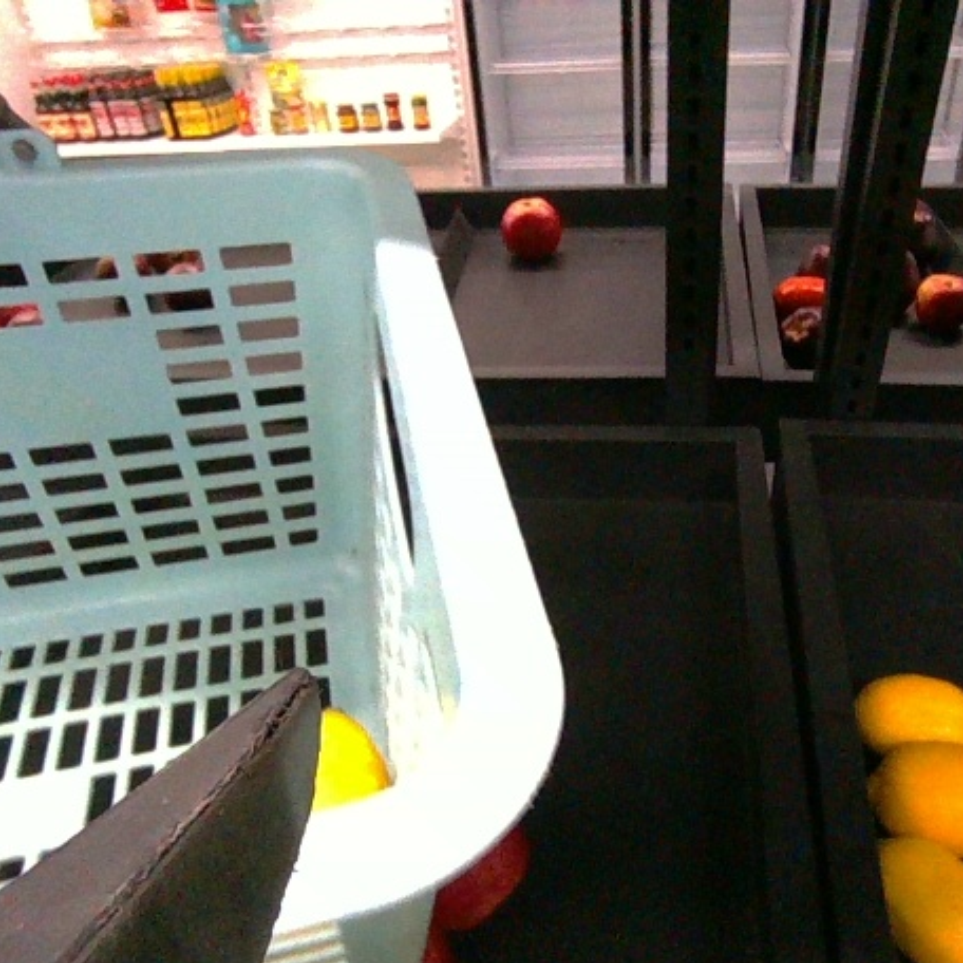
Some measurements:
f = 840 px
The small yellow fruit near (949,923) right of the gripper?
Yes.
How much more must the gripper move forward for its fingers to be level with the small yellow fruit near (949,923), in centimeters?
About 19.3 centimeters.
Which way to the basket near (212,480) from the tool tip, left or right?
I'd say left.
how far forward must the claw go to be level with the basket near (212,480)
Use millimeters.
241 millimeters or so.
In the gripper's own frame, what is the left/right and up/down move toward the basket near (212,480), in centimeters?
Move the gripper 17.3 centimeters left and 9.6 centimeters down.
